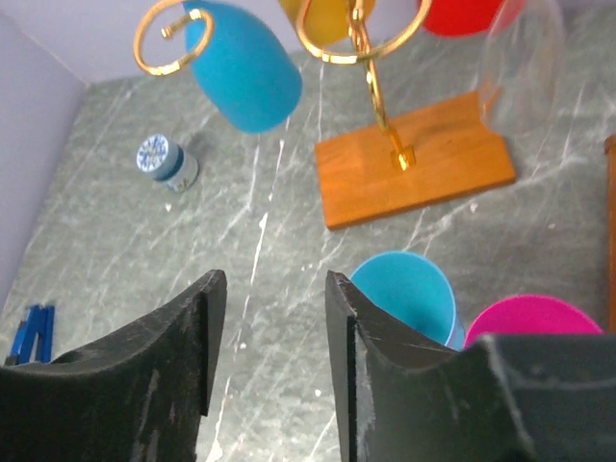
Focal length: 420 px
In this image, the depth of the spot at pixel (488, 209) is roughly 45.7 cm.
Straight-line distance, the spot at pixel (538, 170) to the spot at pixel (380, 293): 23.9 cm.
The distance of the spot at pixel (350, 263) from the spot at pixel (223, 235) is about 19.2 cm.
In the comparison between the spot at pixel (538, 170) and the spot at pixel (380, 293), the closer to the camera is the spot at pixel (380, 293).
The spot at pixel (224, 192) lies at a distance from the spot at pixel (488, 209) of about 35.3 cm.
The photo places the spot at pixel (224, 192) at a depth of 60.9 cm.
Along the camera's viewing axis, the spot at pixel (223, 235) is 58.4 cm out.
